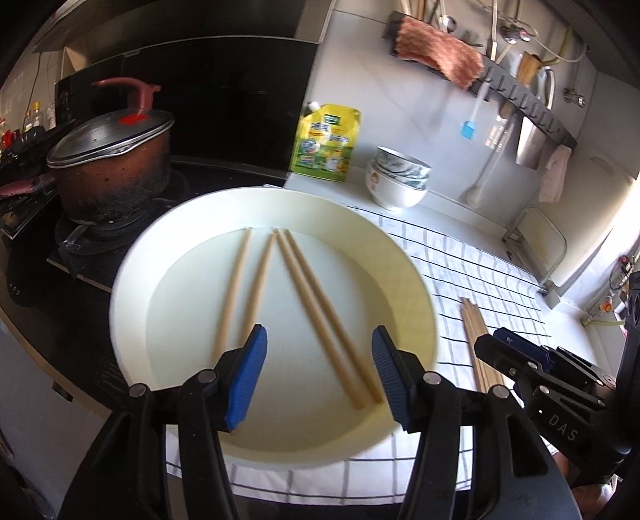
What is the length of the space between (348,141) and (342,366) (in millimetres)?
464

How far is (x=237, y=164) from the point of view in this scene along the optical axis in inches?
18.67

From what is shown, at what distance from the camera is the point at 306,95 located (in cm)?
37.3

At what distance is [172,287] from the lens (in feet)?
0.718

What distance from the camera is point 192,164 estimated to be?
459 mm

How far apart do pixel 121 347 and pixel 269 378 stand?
120 mm

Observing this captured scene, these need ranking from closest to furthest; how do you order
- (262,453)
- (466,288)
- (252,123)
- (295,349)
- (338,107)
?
(262,453), (295,349), (466,288), (252,123), (338,107)

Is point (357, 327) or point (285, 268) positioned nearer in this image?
point (357, 327)

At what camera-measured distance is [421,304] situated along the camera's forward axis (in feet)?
0.745

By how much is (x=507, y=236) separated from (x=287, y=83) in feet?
2.377

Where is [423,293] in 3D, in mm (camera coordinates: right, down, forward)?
(104, 25, 229)

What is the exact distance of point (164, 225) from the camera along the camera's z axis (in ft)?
0.684

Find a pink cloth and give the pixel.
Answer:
[440, 51]

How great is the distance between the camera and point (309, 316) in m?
0.240

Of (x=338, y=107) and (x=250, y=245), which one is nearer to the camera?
(x=250, y=245)

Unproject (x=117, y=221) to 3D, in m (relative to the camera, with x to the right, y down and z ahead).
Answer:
(-0.249, -0.058, 0.222)

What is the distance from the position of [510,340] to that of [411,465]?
147 mm

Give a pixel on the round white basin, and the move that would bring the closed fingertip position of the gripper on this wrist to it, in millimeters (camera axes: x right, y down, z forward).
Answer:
[132,263], offset (-162, -39, 37)

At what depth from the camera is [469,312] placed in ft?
1.101
